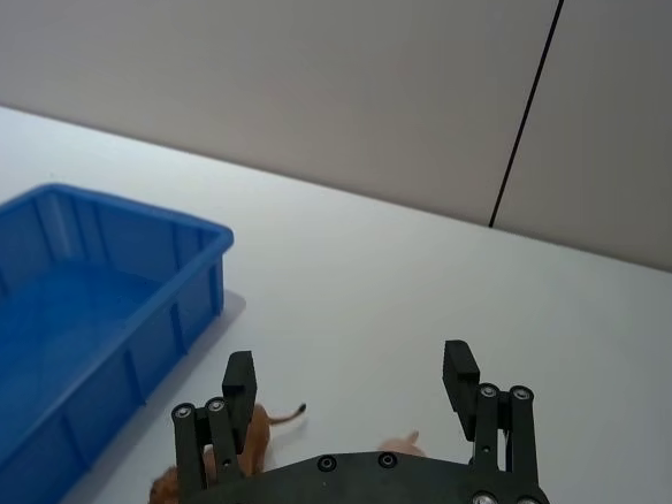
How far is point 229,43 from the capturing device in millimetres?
531

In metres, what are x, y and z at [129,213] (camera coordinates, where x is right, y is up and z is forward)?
(-0.165, 0.031, 0.360)

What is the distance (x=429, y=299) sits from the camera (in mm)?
407

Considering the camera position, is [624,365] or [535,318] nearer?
[624,365]

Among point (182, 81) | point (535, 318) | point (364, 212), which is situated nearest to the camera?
point (535, 318)

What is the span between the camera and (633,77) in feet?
1.34

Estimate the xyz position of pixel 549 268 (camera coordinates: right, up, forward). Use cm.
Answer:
(21.7, -1.7, 45.8)

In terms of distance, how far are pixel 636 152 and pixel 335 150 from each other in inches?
12.59

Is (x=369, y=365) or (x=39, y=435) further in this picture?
(x=369, y=365)

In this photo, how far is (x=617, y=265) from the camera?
1.543 feet

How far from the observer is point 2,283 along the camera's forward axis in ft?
1.14

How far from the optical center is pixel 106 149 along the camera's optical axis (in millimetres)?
611

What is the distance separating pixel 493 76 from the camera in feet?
1.48

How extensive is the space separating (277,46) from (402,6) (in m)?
0.15

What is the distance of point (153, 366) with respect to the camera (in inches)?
11.40

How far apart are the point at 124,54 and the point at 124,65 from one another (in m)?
0.01

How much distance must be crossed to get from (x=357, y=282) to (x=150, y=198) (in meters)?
0.26
